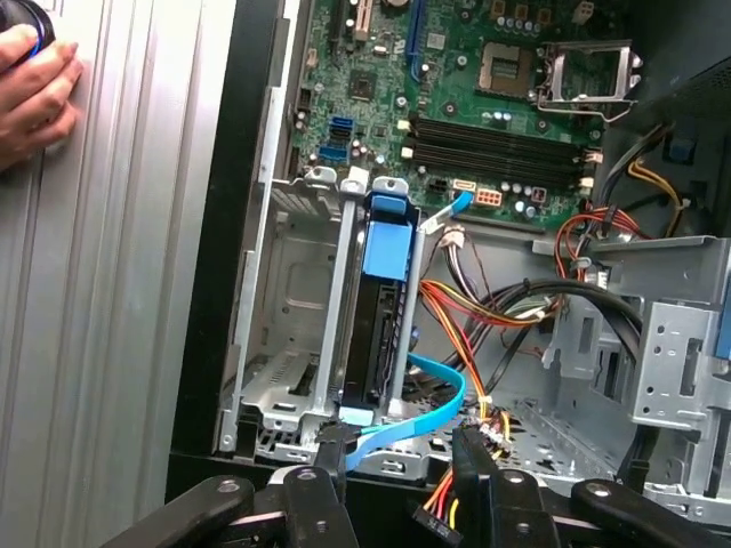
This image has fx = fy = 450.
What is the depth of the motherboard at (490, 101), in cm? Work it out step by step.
Actual size ≈ 24.4 cm
Endpoints: (304, 70), (603, 120)
Apparent size = √((603 − 304)² + (120 − 70)²) = 303 px
Distance = focal length × actual size ÷ apparent size = 450 × 24.4 ÷ 303 = 36.2 cm
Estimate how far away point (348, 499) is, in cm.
20.8
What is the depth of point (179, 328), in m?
0.38
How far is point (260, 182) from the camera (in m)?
0.21
